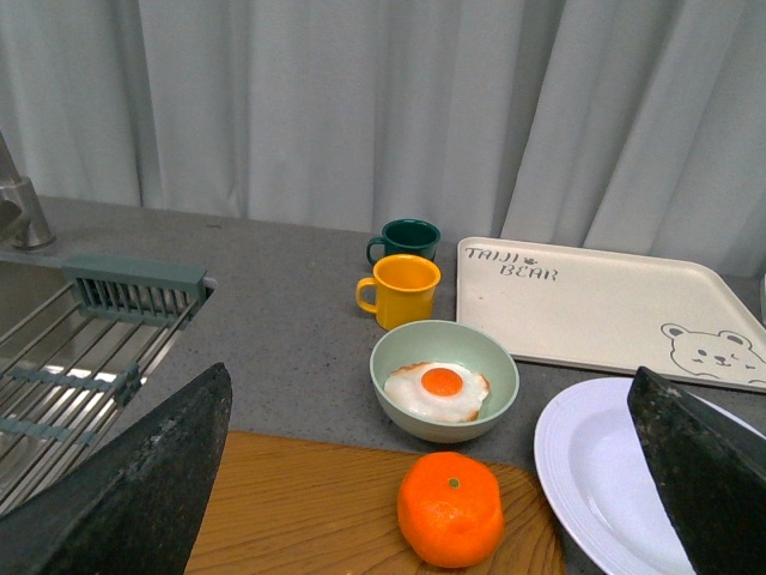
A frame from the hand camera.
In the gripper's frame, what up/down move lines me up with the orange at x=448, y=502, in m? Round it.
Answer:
down 0.21 metres
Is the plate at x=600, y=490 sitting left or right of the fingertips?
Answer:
right
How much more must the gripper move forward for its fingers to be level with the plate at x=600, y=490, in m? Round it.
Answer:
0.18 metres
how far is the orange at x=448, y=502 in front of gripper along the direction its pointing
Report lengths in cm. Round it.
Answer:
12 centimetres
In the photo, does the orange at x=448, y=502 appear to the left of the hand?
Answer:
no
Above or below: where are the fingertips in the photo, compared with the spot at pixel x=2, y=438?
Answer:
above
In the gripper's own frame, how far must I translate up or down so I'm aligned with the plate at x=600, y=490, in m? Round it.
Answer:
down 0.27 metres
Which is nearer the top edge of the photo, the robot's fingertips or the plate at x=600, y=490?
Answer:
the robot's fingertips
